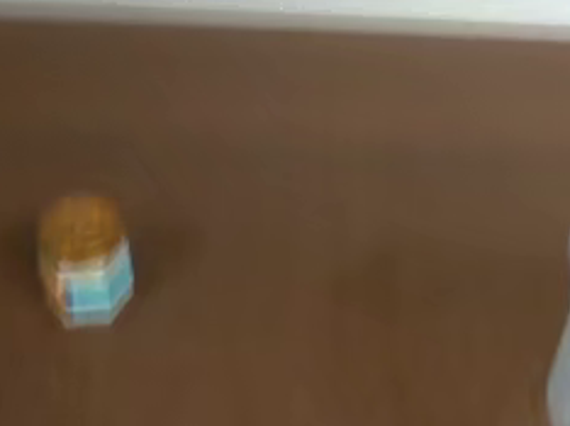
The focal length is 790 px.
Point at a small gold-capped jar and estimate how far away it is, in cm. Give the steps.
Location: (86, 266)
Edge pixels: (75, 195), (93, 325)
Apparent size = sqrt((93 - 75)^2 + (325 - 195)^2) = 131 px
Real size: about 6.7 cm
Distance = focal length * real size / apparent size = 790 * 6.7 / 131 = 40.4 cm
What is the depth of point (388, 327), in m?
0.40
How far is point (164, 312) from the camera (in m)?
0.40
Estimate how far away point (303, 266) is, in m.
0.43
